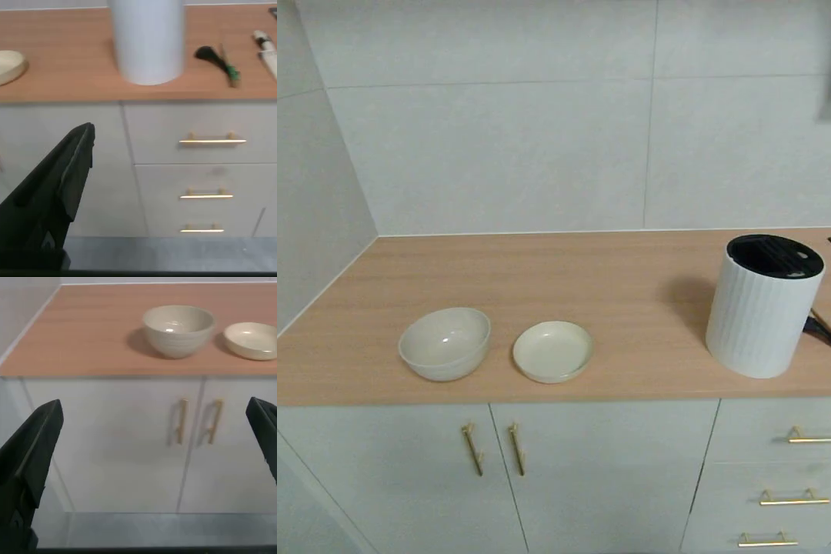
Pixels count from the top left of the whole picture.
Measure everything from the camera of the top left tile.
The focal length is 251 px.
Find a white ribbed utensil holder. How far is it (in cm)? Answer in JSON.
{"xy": [146, 40], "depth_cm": 45.7}
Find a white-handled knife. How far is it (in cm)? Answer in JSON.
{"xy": [274, 59], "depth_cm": 55.0}
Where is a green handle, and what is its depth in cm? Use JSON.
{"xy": [233, 73], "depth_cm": 51.8}
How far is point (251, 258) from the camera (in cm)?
98.7
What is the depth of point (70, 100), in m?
0.51
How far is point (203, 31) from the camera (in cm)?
69.1
